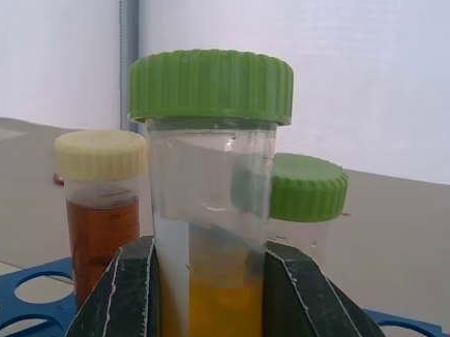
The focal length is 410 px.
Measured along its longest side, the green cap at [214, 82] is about 1.2 in.
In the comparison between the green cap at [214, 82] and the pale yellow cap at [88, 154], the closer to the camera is the green cap.
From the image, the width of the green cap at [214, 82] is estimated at 0.4 in.
